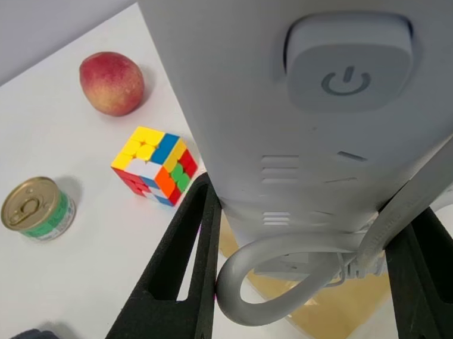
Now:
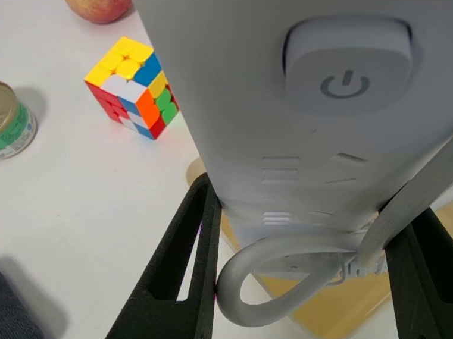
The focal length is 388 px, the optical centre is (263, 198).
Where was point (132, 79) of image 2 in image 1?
[149, 160]
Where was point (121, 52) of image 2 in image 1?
[138, 139]
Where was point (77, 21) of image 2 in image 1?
[100, 117]
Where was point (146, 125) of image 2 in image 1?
[165, 195]
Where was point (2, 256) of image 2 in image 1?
[56, 322]
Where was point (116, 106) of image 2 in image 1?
[139, 183]
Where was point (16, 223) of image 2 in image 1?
[66, 293]
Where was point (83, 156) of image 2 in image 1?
[115, 229]
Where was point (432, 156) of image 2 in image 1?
on the gripper
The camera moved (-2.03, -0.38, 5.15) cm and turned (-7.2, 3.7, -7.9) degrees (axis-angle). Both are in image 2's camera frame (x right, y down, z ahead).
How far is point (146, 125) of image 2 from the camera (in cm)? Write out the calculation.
Match in image 1: (165, 195)
Lens distortion: small
With the camera's turn undone = (165, 195) rotated by (7.2, -3.7, 7.9) degrees = (141, 130)
Disparity in x = 141 − 146 = -5 px, too small to triangulate
Estimated depth ≈ 33.3 cm
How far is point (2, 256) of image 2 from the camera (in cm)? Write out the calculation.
Match in image 1: (56, 322)
Lens distortion: small
With the camera's turn undone = (56, 322) rotated by (7.2, -3.7, 7.9) degrees = (17, 243)
Disparity in x = 17 − 2 = 15 px
Pixels from centre = 17 − 263 = -246 px
Depth = (focal length × move right − pixels from centre × move ahead) / disparity = (388 × (-2.03) − (-246) × 5.15) / 15 = (-787.64 − (-1266.9)) / 15 = 479.26 / 15 = 32.0 cm
